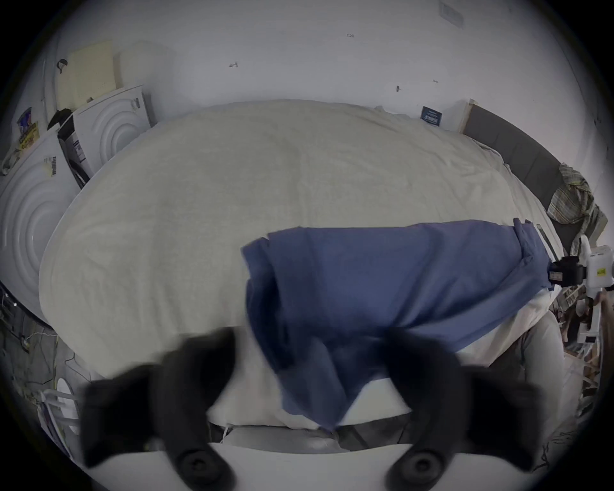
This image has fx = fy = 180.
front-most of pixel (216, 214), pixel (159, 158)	pixel (216, 214)
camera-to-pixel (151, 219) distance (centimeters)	19.5
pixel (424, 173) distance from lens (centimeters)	31.0
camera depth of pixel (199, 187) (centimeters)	23.5
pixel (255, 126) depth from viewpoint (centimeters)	39.2
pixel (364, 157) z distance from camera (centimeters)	31.0
